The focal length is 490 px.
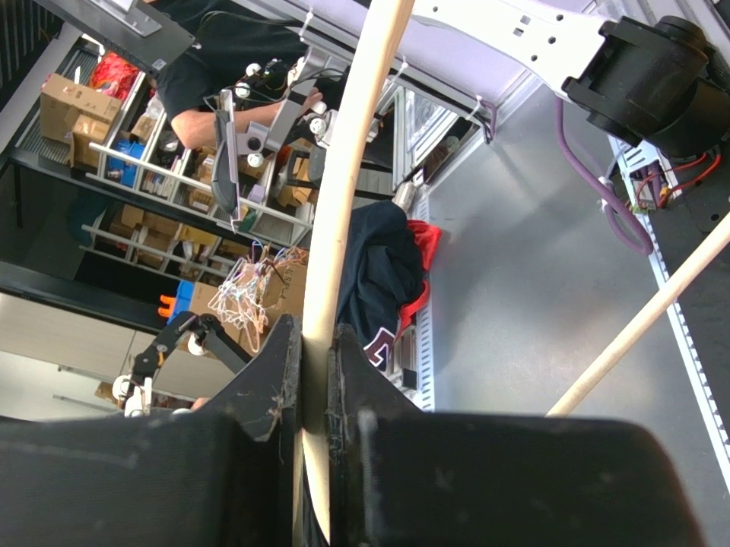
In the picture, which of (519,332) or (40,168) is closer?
(519,332)

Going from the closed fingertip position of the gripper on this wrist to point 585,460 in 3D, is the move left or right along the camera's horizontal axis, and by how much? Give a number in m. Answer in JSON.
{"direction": "right", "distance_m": 0.029}

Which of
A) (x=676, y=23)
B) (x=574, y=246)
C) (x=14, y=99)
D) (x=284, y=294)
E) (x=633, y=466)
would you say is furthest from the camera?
(x=14, y=99)

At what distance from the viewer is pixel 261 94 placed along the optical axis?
0.770 metres

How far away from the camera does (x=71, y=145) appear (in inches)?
153.48

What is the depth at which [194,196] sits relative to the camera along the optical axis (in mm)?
4377

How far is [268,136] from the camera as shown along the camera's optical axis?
0.842 m

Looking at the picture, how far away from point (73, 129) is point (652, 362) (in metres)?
4.451

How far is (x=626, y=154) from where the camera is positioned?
0.551 m

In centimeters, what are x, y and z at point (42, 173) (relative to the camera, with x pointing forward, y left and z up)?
(398.0, 279.1, 86.6)

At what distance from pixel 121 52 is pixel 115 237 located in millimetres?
4613

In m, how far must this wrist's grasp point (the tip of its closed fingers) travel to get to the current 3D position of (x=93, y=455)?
0.118

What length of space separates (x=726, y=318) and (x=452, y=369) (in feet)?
1.133

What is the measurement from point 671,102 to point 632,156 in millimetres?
149

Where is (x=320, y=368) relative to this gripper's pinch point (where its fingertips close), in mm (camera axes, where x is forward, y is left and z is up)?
(-41, -4, -4)

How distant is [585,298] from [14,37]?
16.139 feet

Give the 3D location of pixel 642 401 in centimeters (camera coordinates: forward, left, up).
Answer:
(44.7, -24.0, -11.2)

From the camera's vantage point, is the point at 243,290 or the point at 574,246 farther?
the point at 243,290

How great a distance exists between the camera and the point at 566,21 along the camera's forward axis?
0.415 metres

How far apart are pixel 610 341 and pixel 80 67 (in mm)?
5114

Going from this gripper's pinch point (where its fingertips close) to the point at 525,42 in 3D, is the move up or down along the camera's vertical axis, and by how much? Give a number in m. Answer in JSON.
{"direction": "up", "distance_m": 0.215}

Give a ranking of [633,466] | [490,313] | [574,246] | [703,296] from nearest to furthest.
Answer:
[633,466], [703,296], [574,246], [490,313]

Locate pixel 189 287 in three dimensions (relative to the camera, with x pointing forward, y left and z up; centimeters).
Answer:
(387.4, 143.1, -11.5)

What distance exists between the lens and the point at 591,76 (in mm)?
416

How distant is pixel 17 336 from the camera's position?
12.217ft

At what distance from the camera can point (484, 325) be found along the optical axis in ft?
2.185

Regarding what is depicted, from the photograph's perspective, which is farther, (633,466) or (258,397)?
(258,397)
